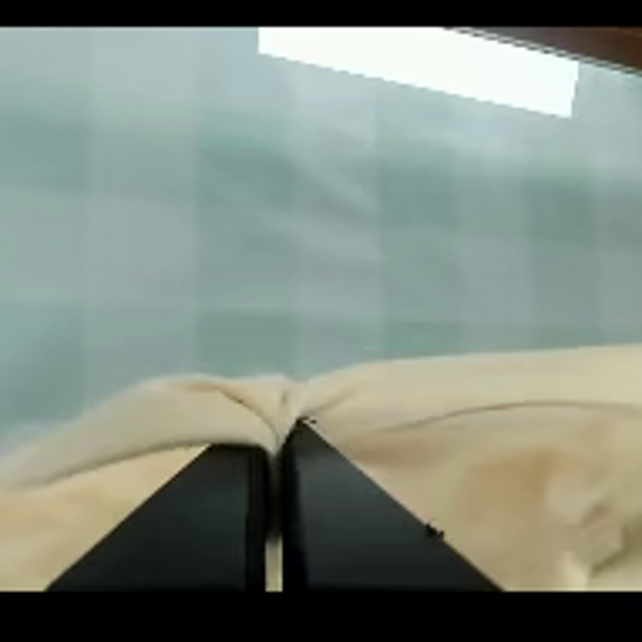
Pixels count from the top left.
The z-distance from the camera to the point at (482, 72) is 37.4 cm.
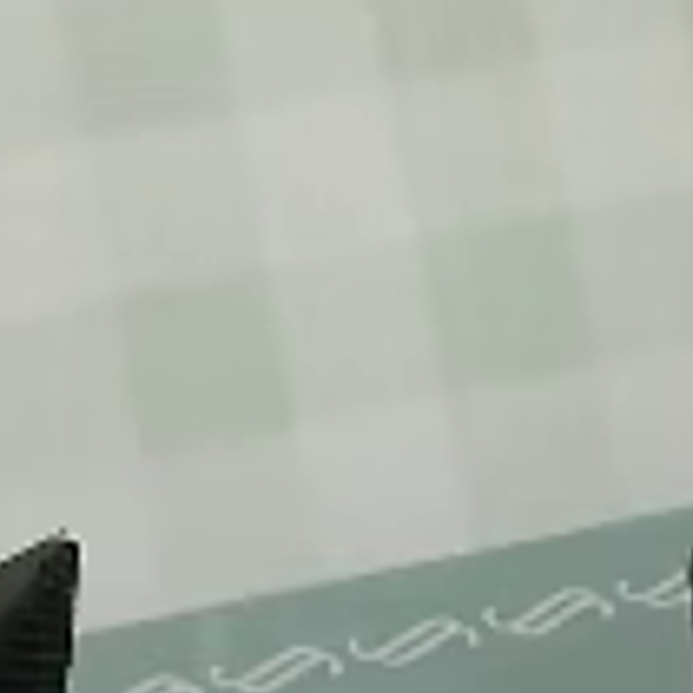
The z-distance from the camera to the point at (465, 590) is 39.9 cm.
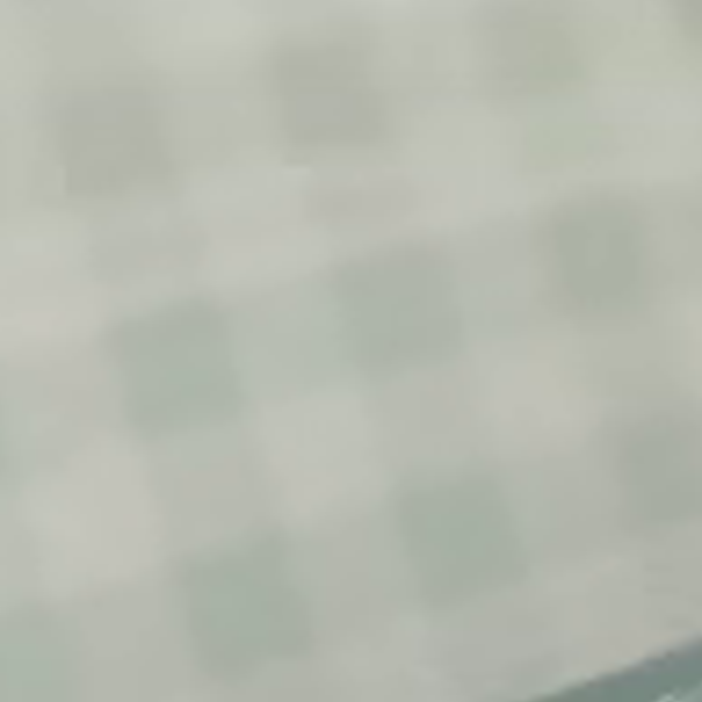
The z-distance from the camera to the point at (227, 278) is 58.5 cm.
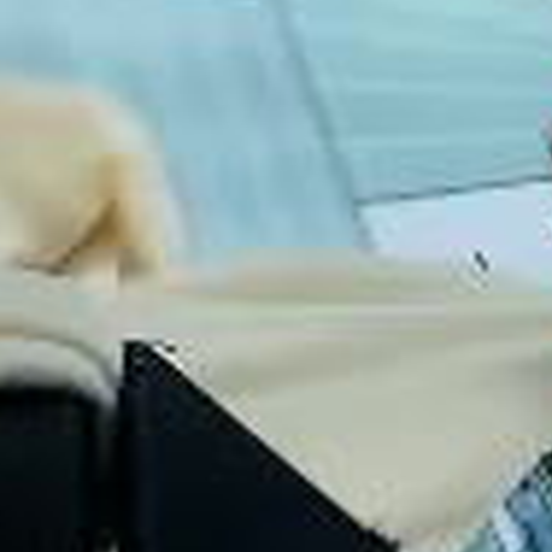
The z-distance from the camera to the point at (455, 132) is 126.2 cm.
